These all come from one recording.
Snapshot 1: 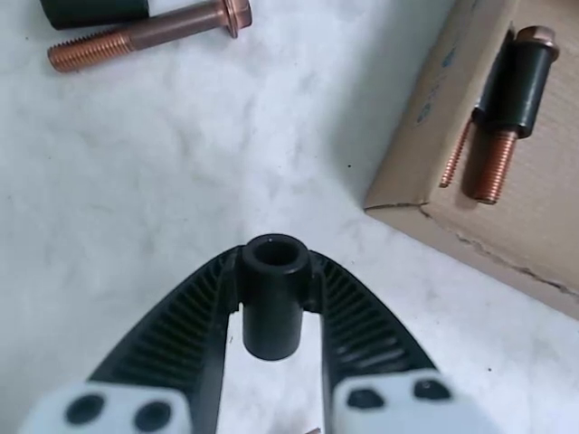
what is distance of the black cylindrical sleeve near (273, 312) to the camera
12.2 centimeters or so.
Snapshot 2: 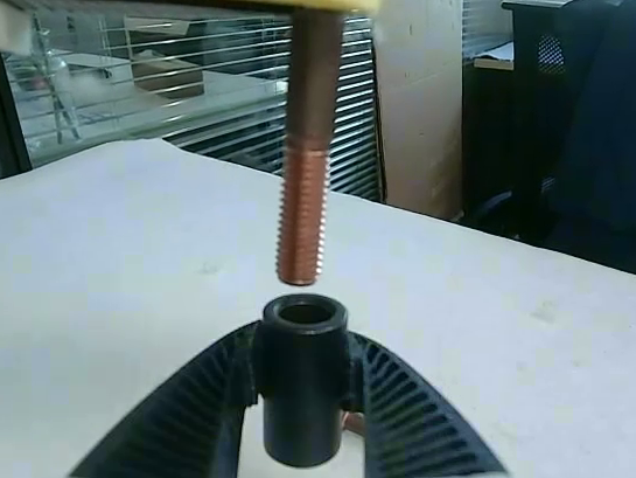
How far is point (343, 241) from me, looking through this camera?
I'd estimate 49.0 centimeters.
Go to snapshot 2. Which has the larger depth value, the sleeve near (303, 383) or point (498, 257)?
Point (498, 257) is the more distant one.
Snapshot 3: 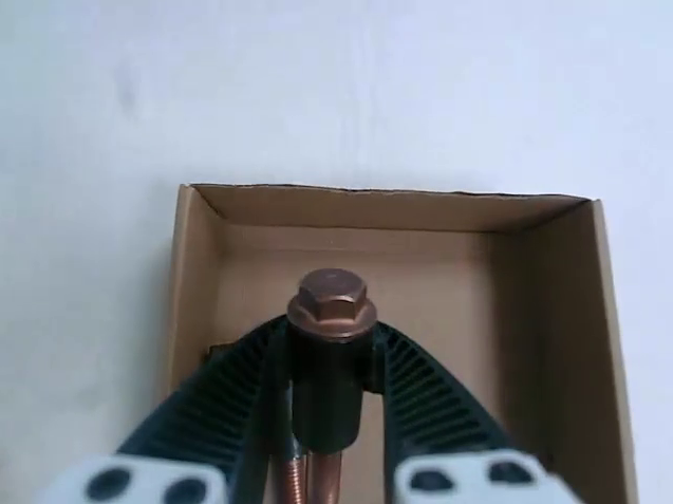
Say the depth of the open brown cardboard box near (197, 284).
I'd estimate 17.3 centimeters.
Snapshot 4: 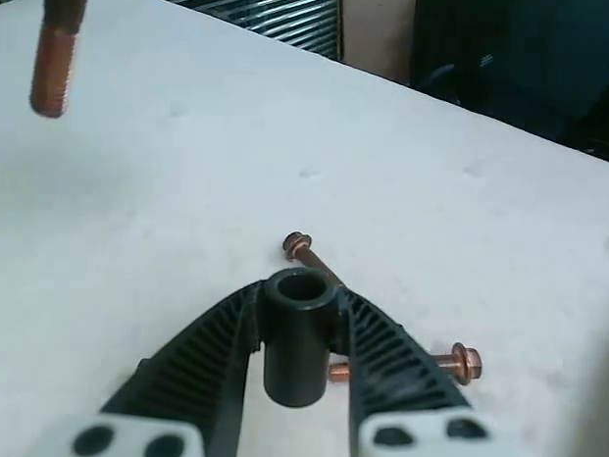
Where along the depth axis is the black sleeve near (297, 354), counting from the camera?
12.3 centimeters from the camera.
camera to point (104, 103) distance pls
Close to 40.0 centimeters.
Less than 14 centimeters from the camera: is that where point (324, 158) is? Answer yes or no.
No.
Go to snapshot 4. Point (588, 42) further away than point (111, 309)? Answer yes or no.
Yes.
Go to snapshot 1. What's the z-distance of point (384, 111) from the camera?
16.6 centimeters from the camera.
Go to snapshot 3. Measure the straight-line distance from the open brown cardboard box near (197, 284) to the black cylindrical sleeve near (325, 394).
That's roughly 7.4 centimeters.
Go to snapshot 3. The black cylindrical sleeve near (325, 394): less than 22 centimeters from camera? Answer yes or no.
Yes.
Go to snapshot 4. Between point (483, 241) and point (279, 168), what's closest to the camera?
The nearer one is point (483, 241).
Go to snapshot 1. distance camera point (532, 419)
Close to 16.9 centimeters.
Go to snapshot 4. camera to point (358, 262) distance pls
About 26.1 centimeters.
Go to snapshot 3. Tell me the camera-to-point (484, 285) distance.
Somewhere near 21.0 centimeters.
